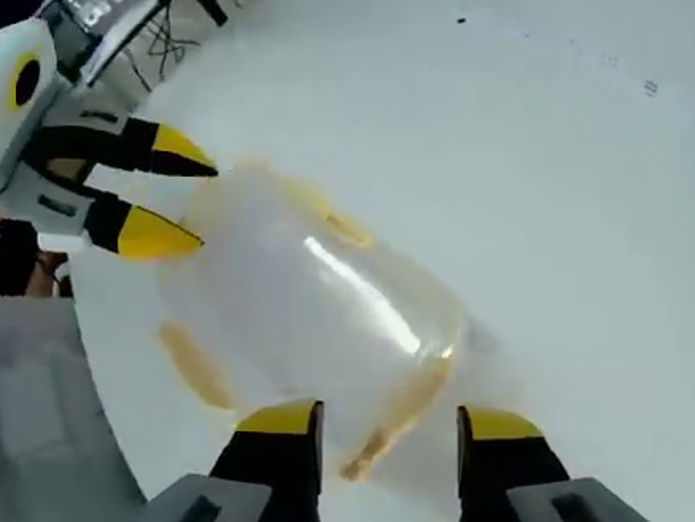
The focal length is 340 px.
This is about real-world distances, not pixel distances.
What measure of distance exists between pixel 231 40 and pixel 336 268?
1.619 ft

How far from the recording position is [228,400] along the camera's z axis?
233 mm

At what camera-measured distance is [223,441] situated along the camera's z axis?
0.22 meters

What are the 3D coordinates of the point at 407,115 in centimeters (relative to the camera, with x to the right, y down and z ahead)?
(4.9, -12.3, 26.2)

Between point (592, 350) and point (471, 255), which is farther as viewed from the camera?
point (471, 255)

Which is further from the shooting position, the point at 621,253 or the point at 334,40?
the point at 334,40

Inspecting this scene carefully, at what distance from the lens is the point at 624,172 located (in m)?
0.18

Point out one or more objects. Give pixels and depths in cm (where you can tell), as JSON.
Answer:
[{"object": "grey chair", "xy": [31, 412]}, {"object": "yellow latch", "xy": [396, 420], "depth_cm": 18.7}, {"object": "container", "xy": [317, 293], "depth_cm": 23.5}]

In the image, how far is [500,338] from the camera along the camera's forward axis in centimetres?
18.1

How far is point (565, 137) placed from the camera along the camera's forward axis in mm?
204

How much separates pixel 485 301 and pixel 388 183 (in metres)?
0.11

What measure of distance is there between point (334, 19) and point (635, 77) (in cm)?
37.3

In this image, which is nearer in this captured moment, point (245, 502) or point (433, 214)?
point (245, 502)

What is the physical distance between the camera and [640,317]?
14.8 cm

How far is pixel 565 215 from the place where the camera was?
188mm

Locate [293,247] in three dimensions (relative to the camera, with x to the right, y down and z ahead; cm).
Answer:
(-4.1, -1.0, 25.5)

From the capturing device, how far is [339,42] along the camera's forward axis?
1.123 feet

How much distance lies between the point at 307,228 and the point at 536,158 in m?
0.18
